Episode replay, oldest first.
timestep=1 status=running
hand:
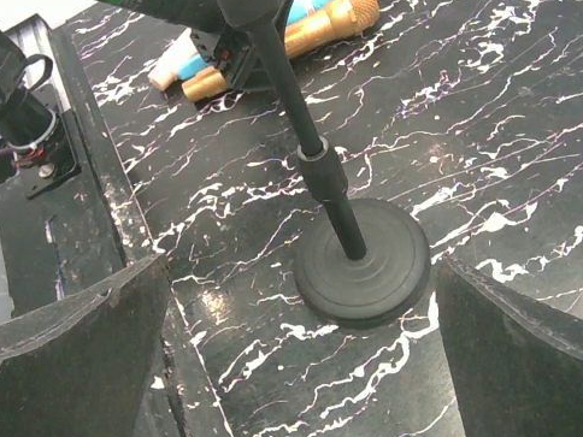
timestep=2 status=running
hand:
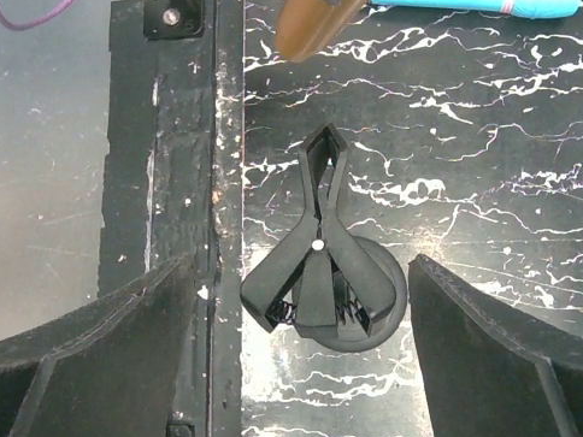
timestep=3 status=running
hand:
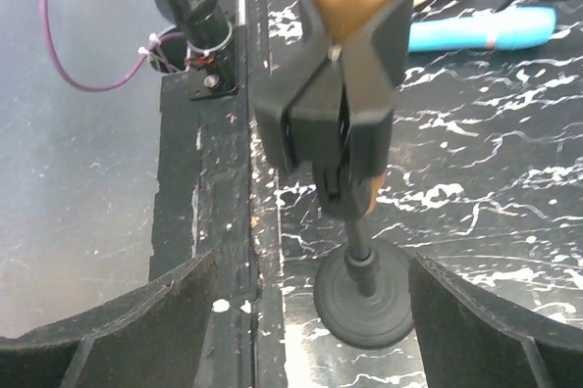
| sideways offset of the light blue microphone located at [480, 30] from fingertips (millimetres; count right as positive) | 197 |
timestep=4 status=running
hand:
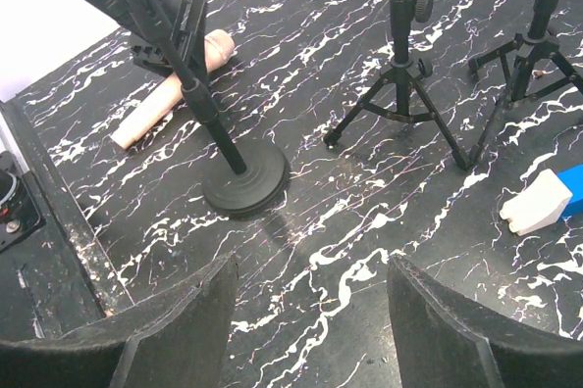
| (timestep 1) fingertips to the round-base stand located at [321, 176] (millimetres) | 125 |
